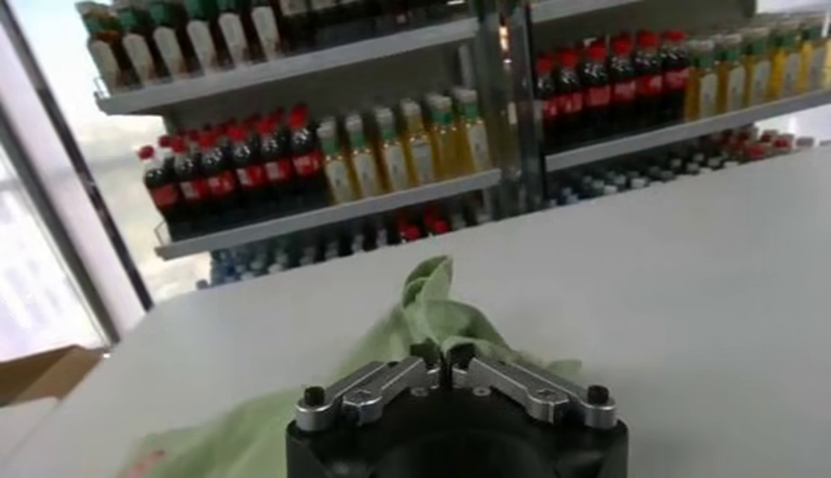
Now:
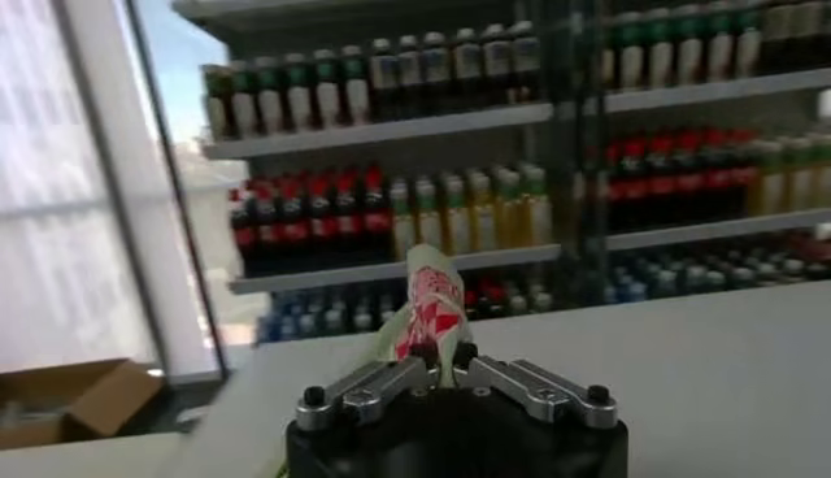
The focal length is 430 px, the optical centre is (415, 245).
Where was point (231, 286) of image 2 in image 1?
[159, 251]
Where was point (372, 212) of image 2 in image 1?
[300, 155]
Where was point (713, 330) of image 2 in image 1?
[636, 223]
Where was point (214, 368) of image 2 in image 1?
hidden
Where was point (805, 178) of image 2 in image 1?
[739, 76]
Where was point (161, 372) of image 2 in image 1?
[111, 353]
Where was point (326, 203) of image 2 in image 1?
[250, 151]
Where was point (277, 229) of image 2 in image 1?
[198, 184]
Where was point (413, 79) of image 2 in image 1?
[325, 2]
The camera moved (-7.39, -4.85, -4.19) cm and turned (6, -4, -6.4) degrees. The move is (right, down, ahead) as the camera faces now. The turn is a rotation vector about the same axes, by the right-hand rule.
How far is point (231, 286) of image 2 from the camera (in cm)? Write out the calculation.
Same point in image 1: (159, 251)
Lens distortion: small
With the camera's turn undone = (159, 251) rotated by (-6, 4, 6.4) degrees = (196, 269)
Disparity in x = 196 - 231 = -35 px
Pixels from centre = 196 - 415 = -219 px
Depth = (focal length · move right - pixels from centre · move ahead) / disparity = (430 · (-7.39) - (-219) · (-4.19)) / (-35) = (-3177.7 - 917.61) / (-35) = -4095.31 / (-35) = 117.0 cm
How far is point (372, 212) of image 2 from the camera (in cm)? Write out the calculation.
Same point in image 1: (300, 155)
Lens distortion: small
With the camera's turn undone = (300, 155) rotated by (-6, 4, 6.4) degrees = (341, 192)
Disparity in x = 341 - 372 = -31 px
Pixels from centre = 341 - 415 = -74 px
Depth = (focal length · move right - pixels from centre · move ahead) / disparity = (430 · (-7.39) - (-74) · (-4.19)) / (-31) = (-3177.7 - 310.06) / (-31) = -3487.76 / (-31) = 112.5 cm
